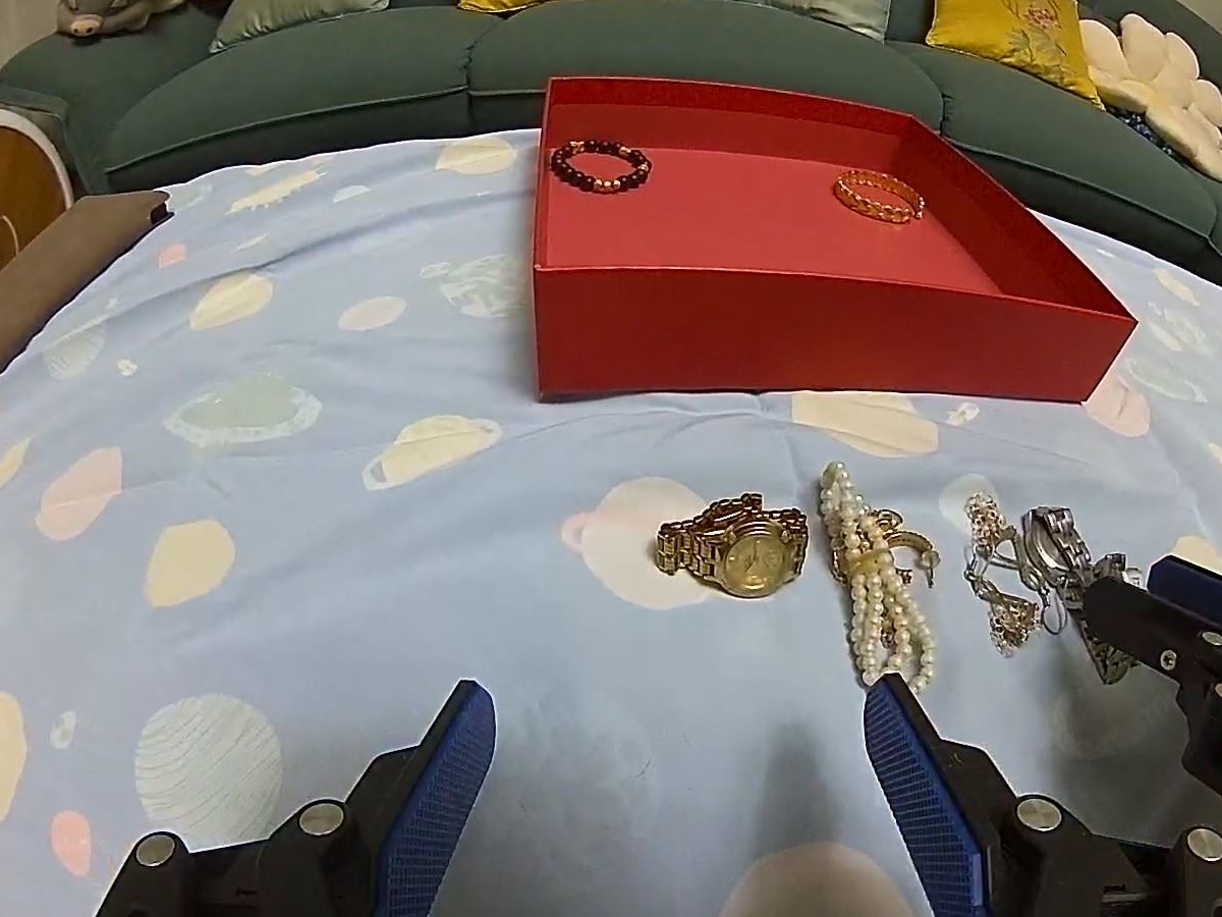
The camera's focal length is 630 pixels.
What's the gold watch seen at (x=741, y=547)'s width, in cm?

approximately 3.6 centimetres

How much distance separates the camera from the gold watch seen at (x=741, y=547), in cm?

approximately 16.1 centimetres

